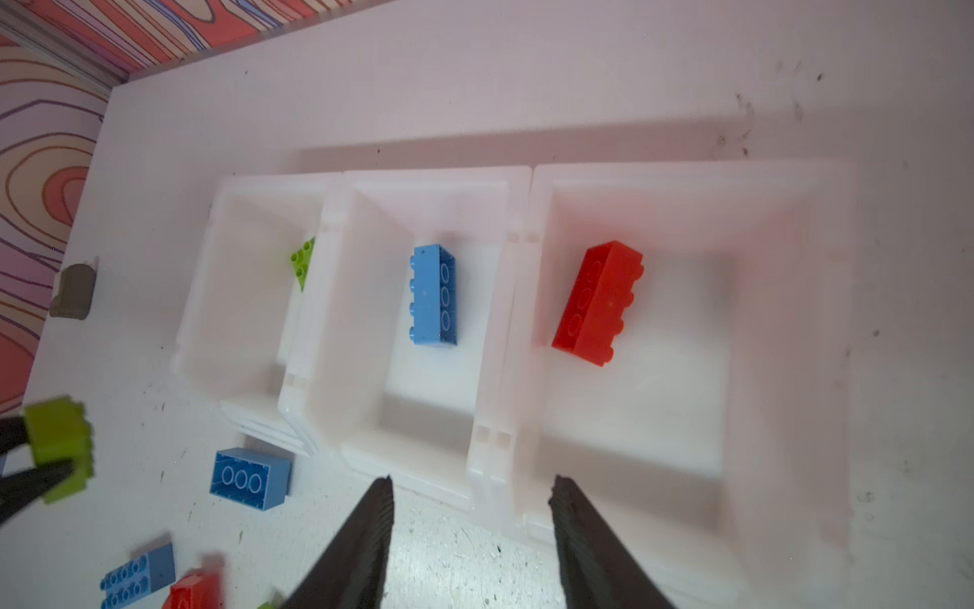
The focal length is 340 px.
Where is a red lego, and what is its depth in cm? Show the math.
Pixel: (610, 271)
Edges: (579, 356), (621, 243)
Size in pixels = √((621 - 579)² + (356 - 243)²) = 121 px
Actual size ≈ 6.3 cm
Depth = focal length · actual size / size in pixels = 340 · 6.3 / 121 = 17.7 cm
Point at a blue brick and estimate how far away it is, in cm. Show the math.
Pixel: (434, 265)
Edges: (433, 244), (433, 344)
Size in pixels = 344 - 244 = 100 px
Actual size ≈ 6.4 cm
Depth = focal length · actual size / size in pixels = 340 · 6.4 / 100 = 21.8 cm
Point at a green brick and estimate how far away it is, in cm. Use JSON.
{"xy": [66, 428], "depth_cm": 20.4}
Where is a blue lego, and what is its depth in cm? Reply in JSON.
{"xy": [251, 474], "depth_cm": 27.3}
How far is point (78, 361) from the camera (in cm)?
43.3
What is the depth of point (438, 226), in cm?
24.3
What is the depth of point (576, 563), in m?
0.08
